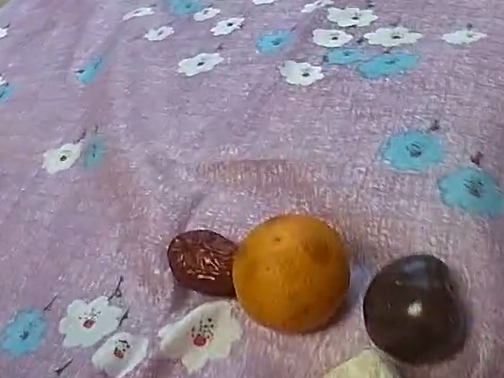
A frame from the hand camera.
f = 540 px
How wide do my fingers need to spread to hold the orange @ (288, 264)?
approx. 1.2in
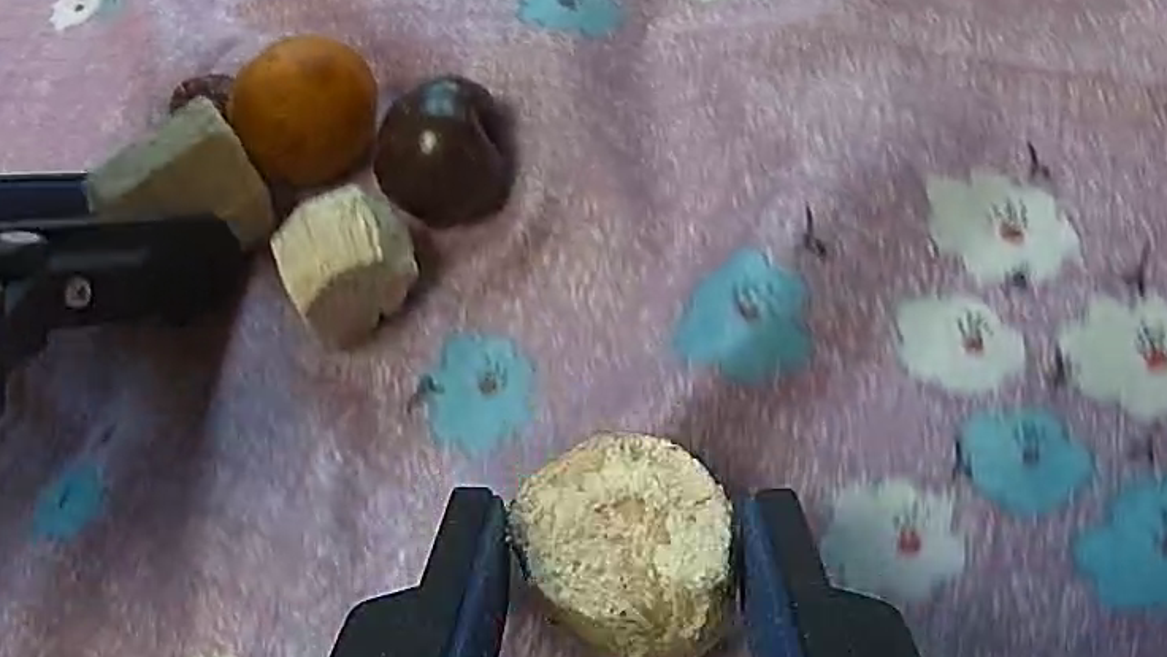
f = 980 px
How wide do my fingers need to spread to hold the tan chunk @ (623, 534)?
approx. 1.0in
